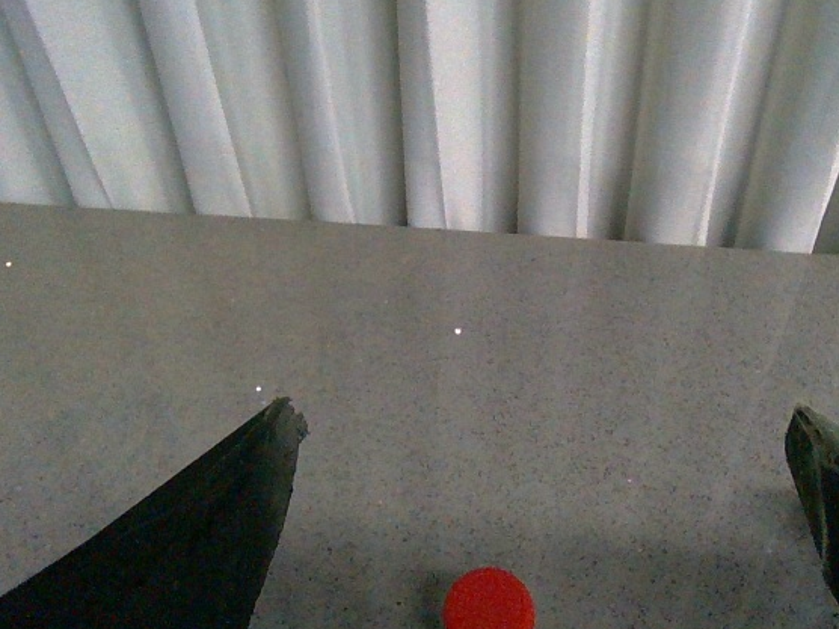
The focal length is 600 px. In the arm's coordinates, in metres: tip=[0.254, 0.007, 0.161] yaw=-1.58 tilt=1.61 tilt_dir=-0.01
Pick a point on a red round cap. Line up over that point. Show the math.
Red round cap: pixel (486, 608)
Going straight down, the gripper lands: below the image
Offset right in the image: about -0.002 m
Offset up in the image: about 0.077 m
Image right, in the arm's axes = (cos(yaw), sin(yaw)) = (cos(-1.58), sin(-1.58)) = (-0.009, -1.000)
Image up, in the arm's axes = (-sin(yaw), cos(yaw)) = (1.000, -0.009)
Move = offset right * image right + offset up * image up = -0.002 * (-0.009, -1.000) + 0.077 * (1.000, -0.009) = (0.077, 0.001) m
Target = tip + move = (0.254, 0.007) + (0.077, 0.001) = (0.331, 0.008) m
Distance to move = sqrt(0.077^2 + 0.001^2) = 0.077 m
Already lined up (within 0.02 m)? 0.077 >= 0.02, so no
